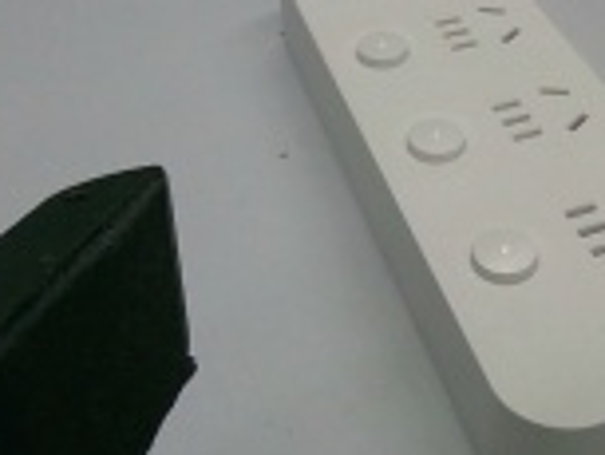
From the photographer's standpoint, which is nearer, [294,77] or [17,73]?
[294,77]

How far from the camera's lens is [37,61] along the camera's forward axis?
1.055 feet

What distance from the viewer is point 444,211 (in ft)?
0.658

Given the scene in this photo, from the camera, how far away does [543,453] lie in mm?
164

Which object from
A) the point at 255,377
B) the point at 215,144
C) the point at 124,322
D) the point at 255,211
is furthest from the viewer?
the point at 215,144

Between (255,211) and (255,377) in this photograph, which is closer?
(255,377)

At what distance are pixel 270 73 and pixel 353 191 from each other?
0.222 ft

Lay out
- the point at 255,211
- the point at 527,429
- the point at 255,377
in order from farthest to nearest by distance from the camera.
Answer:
the point at 255,211
the point at 255,377
the point at 527,429

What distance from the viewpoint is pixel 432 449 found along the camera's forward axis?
0.192 m

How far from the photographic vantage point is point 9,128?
29.6 cm

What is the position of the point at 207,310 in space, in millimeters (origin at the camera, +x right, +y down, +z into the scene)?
(-23, 22, 231)

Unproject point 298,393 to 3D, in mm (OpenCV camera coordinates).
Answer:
(0, 40, 208)

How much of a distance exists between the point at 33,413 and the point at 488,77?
0.593 feet

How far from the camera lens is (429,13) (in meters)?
0.257

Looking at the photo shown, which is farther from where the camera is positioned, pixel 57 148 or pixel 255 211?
pixel 57 148

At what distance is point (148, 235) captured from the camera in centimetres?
9.7

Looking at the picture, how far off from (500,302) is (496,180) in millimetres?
38

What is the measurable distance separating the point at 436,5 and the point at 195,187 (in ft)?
0.297

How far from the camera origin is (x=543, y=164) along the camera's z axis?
206 mm

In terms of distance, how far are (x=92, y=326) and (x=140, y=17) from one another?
0.863 feet

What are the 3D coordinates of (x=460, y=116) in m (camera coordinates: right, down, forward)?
(0.042, -0.029, 0.223)

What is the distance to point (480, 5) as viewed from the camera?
10.13 inches
